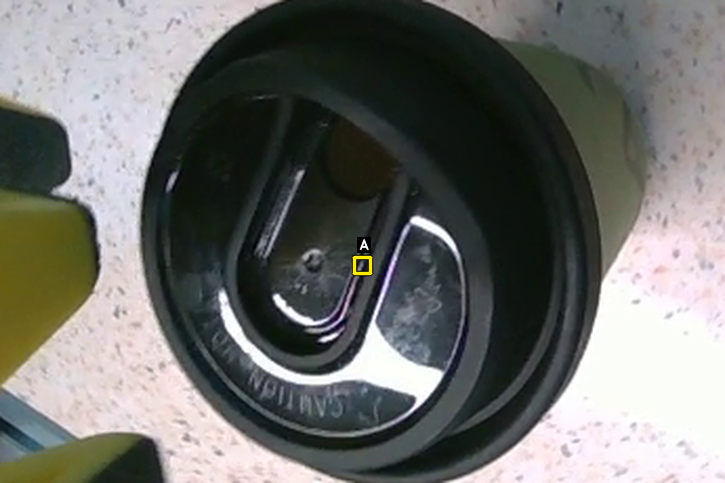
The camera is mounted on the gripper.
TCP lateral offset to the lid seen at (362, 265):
Left by 17 mm
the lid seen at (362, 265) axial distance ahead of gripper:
42 mm
